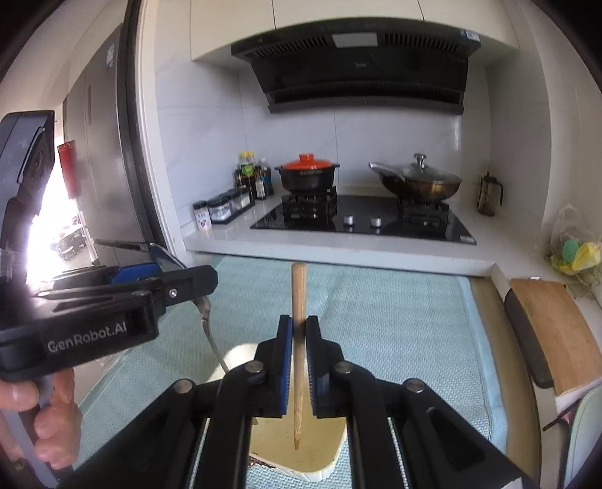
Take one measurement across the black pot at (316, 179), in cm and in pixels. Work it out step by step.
Real size: about 20.0 cm
Opposite edges: (281, 180), (333, 177)
Size in the image = sqrt((333 - 281)^2 + (180 - 177)^2) = 52 px
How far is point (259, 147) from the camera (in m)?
1.117
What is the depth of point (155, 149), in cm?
60.3
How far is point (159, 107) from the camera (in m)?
0.562
